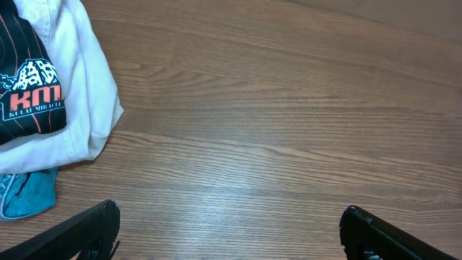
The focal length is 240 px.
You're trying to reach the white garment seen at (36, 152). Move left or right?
I'd say left.

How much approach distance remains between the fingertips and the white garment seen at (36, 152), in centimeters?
Roughly 14.6 centimeters ahead of the tips.

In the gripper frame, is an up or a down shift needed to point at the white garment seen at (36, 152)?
You'd move down.

